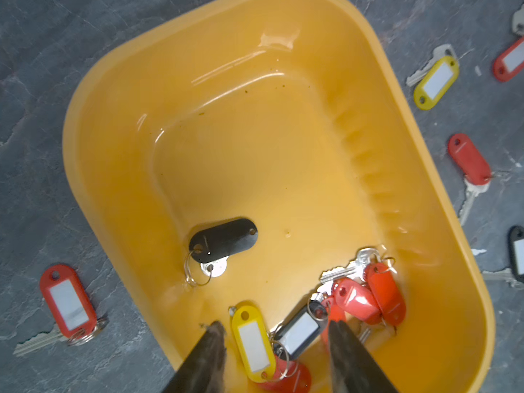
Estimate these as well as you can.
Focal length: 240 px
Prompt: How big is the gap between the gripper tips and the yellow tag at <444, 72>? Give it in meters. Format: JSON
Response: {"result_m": 0.233}

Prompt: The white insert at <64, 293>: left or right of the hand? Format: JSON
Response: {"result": "left"}

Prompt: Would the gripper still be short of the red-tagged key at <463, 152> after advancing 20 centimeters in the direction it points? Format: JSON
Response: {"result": false}

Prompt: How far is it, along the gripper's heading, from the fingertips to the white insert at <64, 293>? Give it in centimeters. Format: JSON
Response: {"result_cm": 5.4}

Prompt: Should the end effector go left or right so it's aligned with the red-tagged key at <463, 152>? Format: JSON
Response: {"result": "right"}

